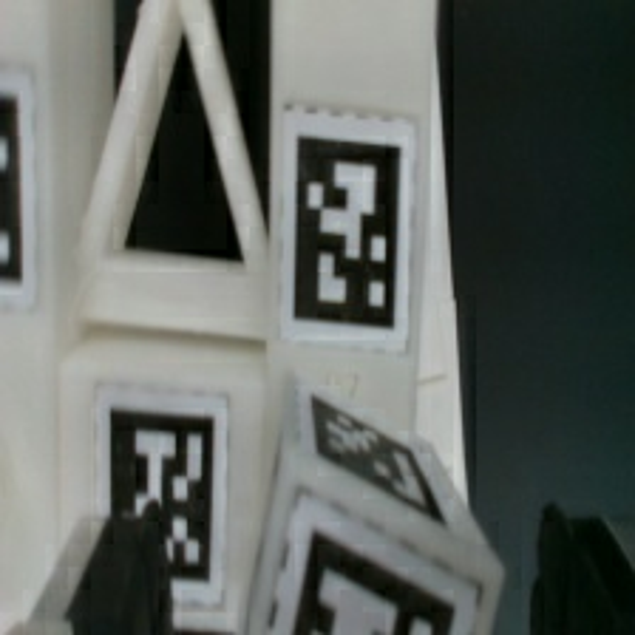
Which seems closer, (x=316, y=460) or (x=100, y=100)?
(x=316, y=460)

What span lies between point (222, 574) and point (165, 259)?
39 millimetres

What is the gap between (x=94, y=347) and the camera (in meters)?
0.089

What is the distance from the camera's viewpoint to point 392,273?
0.088 m

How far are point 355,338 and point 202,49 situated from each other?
45 millimetres

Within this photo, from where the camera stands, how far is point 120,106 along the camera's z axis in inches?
3.55

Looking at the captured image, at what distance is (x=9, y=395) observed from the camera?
0.280 feet

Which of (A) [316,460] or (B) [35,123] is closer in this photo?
(A) [316,460]

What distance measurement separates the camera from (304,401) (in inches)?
3.07

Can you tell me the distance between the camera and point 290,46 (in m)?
0.083

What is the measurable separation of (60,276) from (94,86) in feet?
0.086

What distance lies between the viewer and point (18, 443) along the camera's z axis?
0.086 m

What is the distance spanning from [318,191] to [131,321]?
0.042 m

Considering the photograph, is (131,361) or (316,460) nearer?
(316,460)

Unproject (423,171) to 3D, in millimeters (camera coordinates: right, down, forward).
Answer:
(20, -15, 87)

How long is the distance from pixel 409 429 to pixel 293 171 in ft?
0.122

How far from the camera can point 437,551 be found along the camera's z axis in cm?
6.0

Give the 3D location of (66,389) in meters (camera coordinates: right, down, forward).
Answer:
(-0.049, 0.008, 0.086)

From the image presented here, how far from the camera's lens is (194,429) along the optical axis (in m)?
0.089

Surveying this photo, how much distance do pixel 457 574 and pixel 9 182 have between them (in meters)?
0.085

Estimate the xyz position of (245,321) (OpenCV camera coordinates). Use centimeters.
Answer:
(-1.6, 0.1, 9.5)
